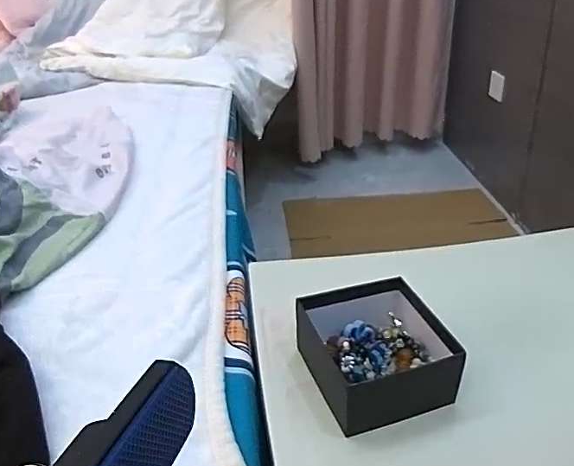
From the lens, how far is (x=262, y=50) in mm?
1695

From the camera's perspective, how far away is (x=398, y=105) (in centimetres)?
199.9

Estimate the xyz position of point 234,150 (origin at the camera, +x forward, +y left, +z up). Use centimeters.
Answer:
(98.5, 10.0, 15.2)

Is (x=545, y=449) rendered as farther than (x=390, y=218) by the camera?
No

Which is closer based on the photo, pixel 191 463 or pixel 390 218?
pixel 191 463

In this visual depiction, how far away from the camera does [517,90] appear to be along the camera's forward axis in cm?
147.0

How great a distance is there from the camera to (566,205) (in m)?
1.259

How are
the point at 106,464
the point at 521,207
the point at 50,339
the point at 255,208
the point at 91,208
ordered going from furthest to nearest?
the point at 255,208, the point at 521,207, the point at 91,208, the point at 50,339, the point at 106,464

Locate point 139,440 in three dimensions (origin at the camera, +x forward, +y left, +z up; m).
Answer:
(0.097, 0.031, -0.040)

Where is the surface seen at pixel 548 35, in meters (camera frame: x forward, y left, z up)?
(1.258, -0.697, 0.549)

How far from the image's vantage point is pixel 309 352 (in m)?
0.454

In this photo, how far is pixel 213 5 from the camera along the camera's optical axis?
1.690 m

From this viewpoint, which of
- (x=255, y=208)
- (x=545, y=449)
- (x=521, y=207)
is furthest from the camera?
(x=255, y=208)

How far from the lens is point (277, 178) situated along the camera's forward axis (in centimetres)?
189.2

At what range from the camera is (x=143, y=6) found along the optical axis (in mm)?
1654

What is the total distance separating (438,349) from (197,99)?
95.3cm

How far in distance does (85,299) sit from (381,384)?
34.7 centimetres

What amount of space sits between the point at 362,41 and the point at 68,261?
1.466 metres

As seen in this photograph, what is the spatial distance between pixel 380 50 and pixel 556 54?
2.461 ft

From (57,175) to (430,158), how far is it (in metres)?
1.548

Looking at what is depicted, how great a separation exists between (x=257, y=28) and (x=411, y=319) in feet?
4.966

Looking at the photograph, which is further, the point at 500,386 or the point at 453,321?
the point at 453,321

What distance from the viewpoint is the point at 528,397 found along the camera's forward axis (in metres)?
0.418
